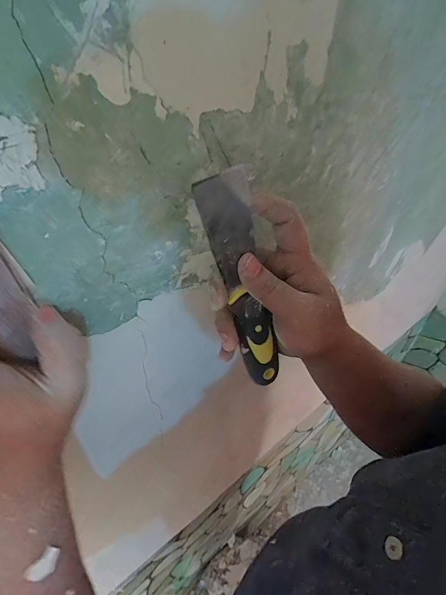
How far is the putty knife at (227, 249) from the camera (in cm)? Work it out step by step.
Edges: (220, 172), (255, 383)
Physical size across the line of sight ≈ 16.6 cm
Size in pixels = √((255 − 220)² + (383 − 172)²) = 214 px
Focal length ≈ 340 px
Distance = focal length × physical size / size in pixels = 340 × 16.6 / 214 = 26.4 cm
